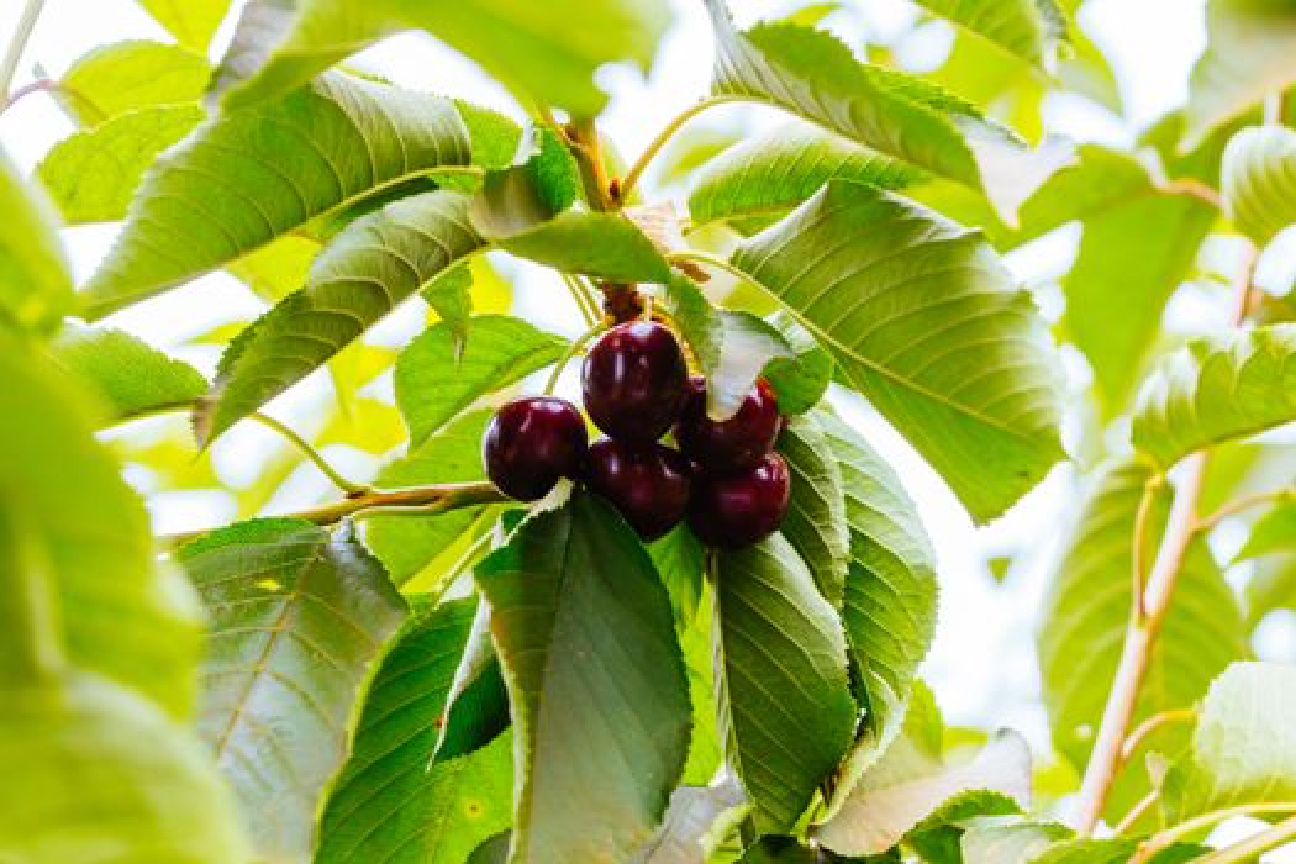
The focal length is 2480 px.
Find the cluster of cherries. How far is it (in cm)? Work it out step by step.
Pixel: (635, 452)
Edges: (499, 411), (788, 477)
Span in pixels = √((788 - 499)² + (477 - 411)²) = 296 px
Physical span ≈ 6.0 cm
Distance = focal length · physical span / span in pixels = 2480 · 6.0 / 296 = 50.3 cm
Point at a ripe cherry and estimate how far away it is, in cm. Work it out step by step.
Pixel: (635, 381)
Edges: (628, 440), (643, 322)
Span in pixels = √((643 - 628)² + (440 - 322)²) = 119 px
Physical span ≈ 2.4 cm
Distance = focal length · physical span / span in pixels = 2480 · 2.4 / 119 = 50.0 cm
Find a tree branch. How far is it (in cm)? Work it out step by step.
Pixel: (381, 504)
Edges: (159, 539), (497, 490)
Span in pixels = √((497 - 159)² + (539 - 490)²) = 342 px
Physical span ≈ 7.4 cm
Distance = focal length · physical span / span in pixels = 2480 · 7.4 / 342 = 53.7 cm
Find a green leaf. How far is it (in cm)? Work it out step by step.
Pixel: (882, 593)
Edges: (847, 791), (852, 430)
Span in pixels = √((852 - 847)² + (791 - 430)²) = 361 px
Physical span ≈ 7.7 cm
Distance = focal length · physical span / span in pixels = 2480 · 7.7 / 361 = 52.9 cm
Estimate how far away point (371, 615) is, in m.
0.495
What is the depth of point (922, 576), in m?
0.531
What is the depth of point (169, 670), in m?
0.301
